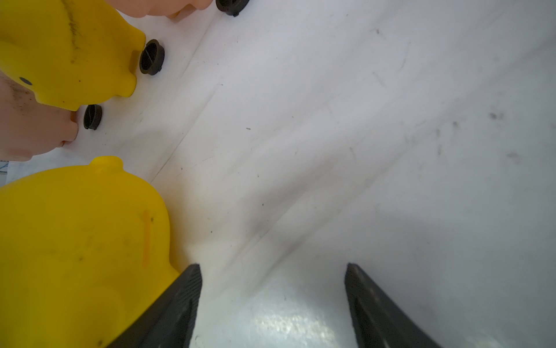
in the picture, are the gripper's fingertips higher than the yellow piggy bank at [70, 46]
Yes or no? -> no
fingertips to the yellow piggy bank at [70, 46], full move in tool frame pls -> 17.5 cm to the left, 10.0 cm up, 12.9 cm forward
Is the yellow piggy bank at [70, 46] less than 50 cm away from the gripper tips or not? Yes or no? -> yes
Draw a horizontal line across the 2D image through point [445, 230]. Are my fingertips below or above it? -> below
